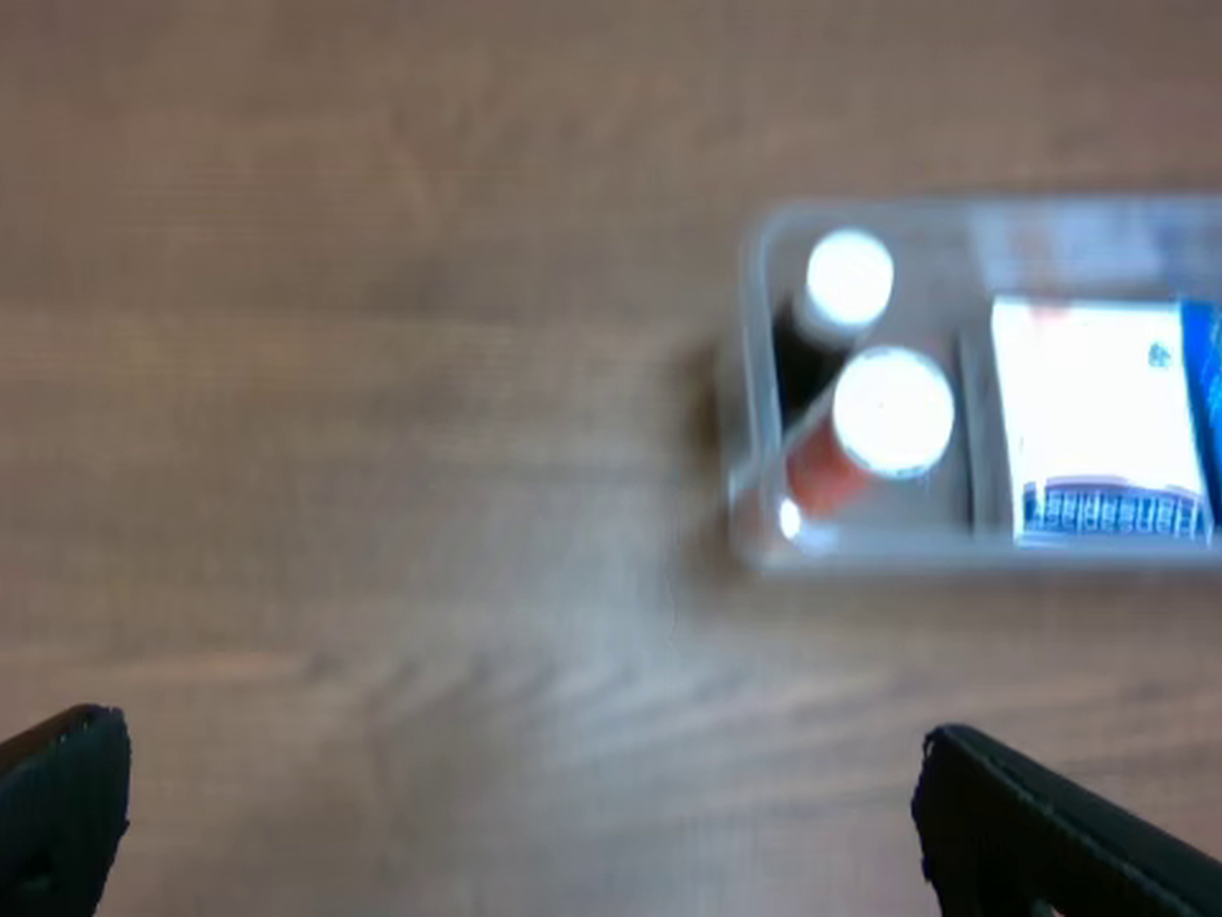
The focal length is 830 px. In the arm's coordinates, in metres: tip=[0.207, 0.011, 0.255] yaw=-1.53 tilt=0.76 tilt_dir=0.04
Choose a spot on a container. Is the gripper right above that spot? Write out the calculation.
Container: at (1141, 245)
Where the gripper would land: (511, 730)
Offset right in the image ~ 0.248 m
Offset up in the image ~ 0.186 m
Image right, in the arm's axes = (cos(yaw), sin(yaw)) = (cos(-1.53), sin(-1.53)) = (0.041, -0.999)
Image up, in the arm's axes = (-sin(yaw), cos(yaw)) = (0.999, 0.041)
Move = offset right * image right + offset up * image up = 0.248 * (0.041, -0.999) + 0.186 * (0.999, 0.041) = (0.196, -0.240) m
Goal = tip + move = (0.207, 0.011) + (0.196, -0.240) = (0.403, -0.229) m
Distance to move = sqrt(0.196**2 + (-0.240)**2) = 0.310 m
Lined up (within 0.02 m)? 0.310 >= 0.02, so no
